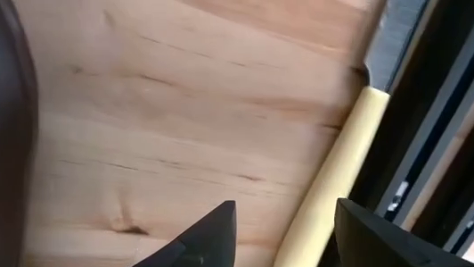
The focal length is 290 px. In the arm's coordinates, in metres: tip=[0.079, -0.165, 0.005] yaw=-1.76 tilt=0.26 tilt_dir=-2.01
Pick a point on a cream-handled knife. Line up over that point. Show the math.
Cream-handled knife: pixel (324, 205)
Where the gripper would land: (268, 183)
Offset right in the image ≈ 0.026 m
Offset up in the image ≈ -0.012 m
Image right, in the arm's axes = (cos(yaw), sin(yaw)) = (cos(-1.76), sin(-1.76)) = (-0.188, -0.982)
Image up, in the arm's axes = (-sin(yaw), cos(yaw)) = (0.982, -0.188)
Move = offset right · image right + offset up · image up = 0.026 · (-0.188, -0.982) + (-0.012) · (0.982, -0.188) = (-0.017, -0.023) m
Goal = tip + move = (0.079, -0.165) + (-0.017, -0.023) = (0.062, -0.188) m
Distance to move = √((-0.017)² + (-0.023)²) = 0.029 m
Lined up to begin with (within 0.02 m)? 0.029 ≥ 0.02, so no
